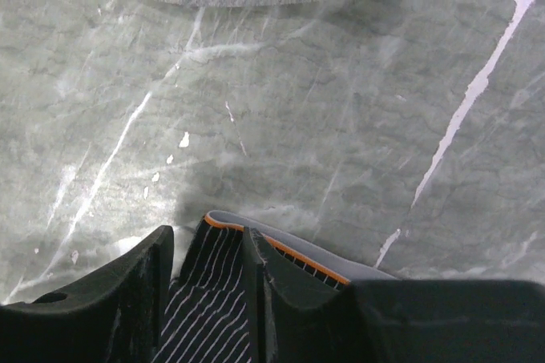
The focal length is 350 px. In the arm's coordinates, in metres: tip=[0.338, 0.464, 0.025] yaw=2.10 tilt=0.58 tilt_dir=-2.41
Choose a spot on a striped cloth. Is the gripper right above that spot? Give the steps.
Striped cloth: pixel (201, 356)
Where the gripper would land: (210, 226)
Error right in the picture ≈ -0.005 m
Error up in the picture ≈ -0.072 m
Picture right, in the arm's axes = (cos(yaw), sin(yaw)) = (cos(2.10), sin(2.10)) = (-0.505, 0.863)
Picture up, in the arm's axes = (-sin(yaw), cos(yaw)) = (-0.863, -0.505)
Move = error right · picture right + error up · picture up = -0.005 · (-0.505, 0.863) + (-0.072) · (-0.863, -0.505) = (0.065, 0.032) m
Target = tip + move = (0.338, 0.464) + (0.065, 0.032) = (0.403, 0.496) m
Length of the move = √(0.065² + 0.032²) = 0.072 m
Lined up (within 0.02 m)? 0.072 ≥ 0.02, so no
